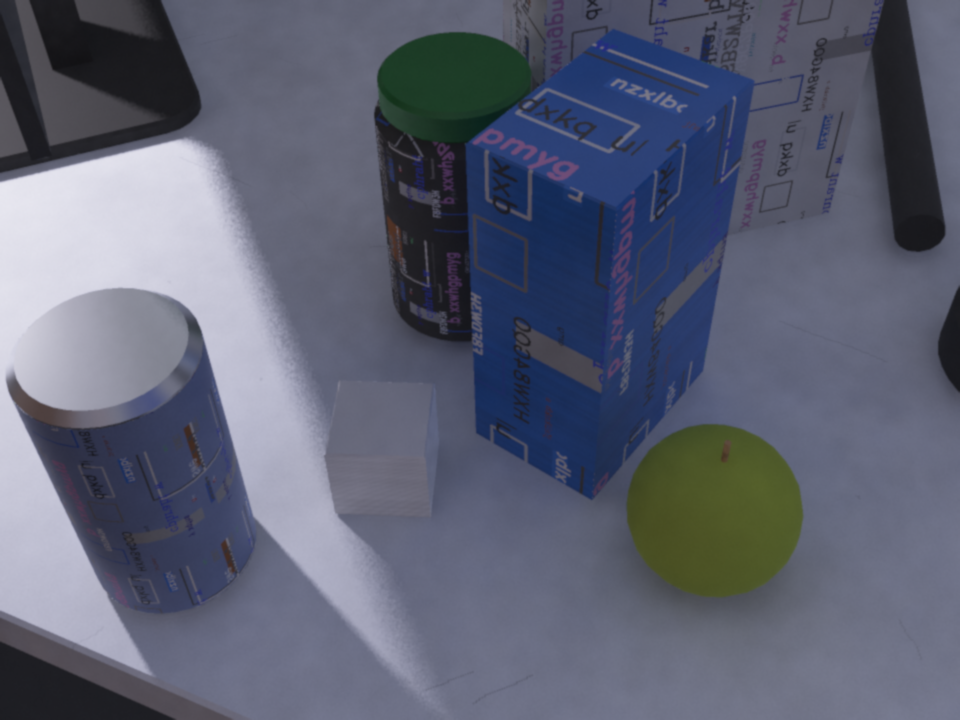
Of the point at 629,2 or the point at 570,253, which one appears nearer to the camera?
the point at 570,253

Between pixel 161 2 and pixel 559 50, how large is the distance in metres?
0.388

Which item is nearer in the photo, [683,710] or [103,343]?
[103,343]

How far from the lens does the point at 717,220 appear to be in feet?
1.508

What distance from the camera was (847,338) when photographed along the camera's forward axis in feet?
1.813

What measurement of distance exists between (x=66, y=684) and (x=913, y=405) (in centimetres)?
95.9

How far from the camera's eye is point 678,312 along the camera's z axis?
47.1cm

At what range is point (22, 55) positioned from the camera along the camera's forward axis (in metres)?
0.465

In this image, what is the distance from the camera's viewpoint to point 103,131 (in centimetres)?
66.6

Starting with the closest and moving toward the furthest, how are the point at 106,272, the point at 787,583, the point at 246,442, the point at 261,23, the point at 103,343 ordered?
the point at 103,343
the point at 787,583
the point at 246,442
the point at 106,272
the point at 261,23

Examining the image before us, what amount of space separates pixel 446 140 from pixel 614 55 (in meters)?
0.076

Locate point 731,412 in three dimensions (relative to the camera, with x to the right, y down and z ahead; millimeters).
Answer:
(115, 24, 522)

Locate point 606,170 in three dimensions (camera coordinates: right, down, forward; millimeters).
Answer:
(43, -64, 387)

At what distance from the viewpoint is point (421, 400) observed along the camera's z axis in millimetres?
476

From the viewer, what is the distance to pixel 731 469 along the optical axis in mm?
421

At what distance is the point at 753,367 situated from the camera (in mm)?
541

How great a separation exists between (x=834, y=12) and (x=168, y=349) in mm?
337
